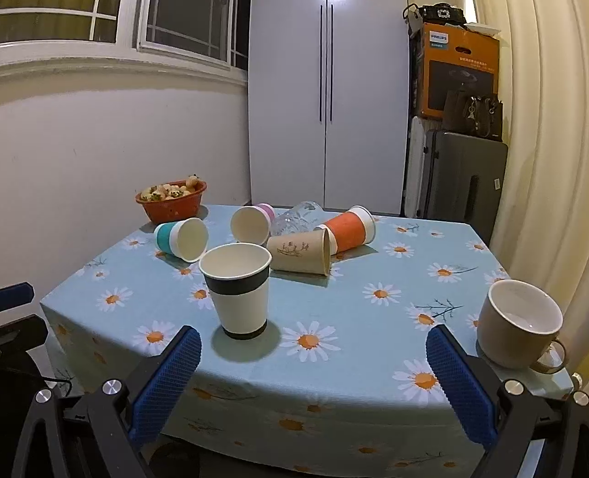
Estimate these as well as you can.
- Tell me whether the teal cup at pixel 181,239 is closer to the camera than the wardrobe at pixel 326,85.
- Yep.
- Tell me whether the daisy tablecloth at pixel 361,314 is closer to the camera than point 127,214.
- Yep.
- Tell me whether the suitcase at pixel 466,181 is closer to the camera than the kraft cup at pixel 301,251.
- Nope.
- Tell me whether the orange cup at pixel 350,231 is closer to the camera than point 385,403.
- Nope.
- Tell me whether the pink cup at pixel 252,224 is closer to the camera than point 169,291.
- Nope.
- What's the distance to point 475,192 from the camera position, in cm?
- 110 centimeters.
